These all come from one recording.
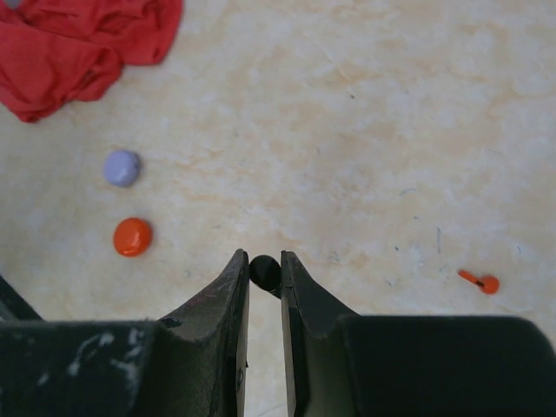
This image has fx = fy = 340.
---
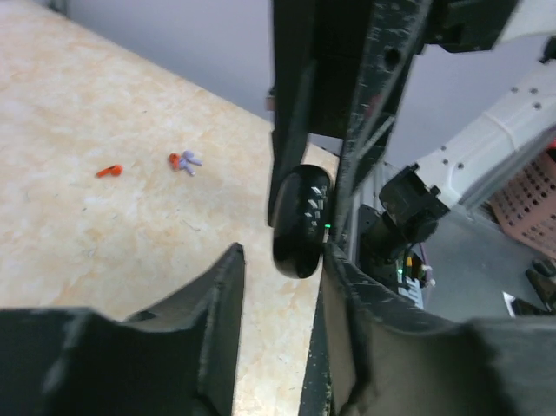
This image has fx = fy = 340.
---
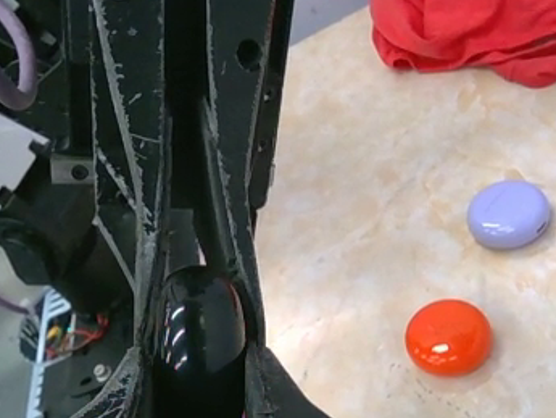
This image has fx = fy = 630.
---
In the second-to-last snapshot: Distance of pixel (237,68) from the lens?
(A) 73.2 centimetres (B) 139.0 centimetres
A
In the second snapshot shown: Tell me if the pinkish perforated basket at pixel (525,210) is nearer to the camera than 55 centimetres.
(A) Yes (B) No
B
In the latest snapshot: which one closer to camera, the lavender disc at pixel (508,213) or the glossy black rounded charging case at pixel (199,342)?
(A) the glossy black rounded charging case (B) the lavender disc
A
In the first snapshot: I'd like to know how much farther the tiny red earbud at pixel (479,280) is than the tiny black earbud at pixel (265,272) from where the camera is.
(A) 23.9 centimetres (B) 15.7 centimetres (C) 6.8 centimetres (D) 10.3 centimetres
B
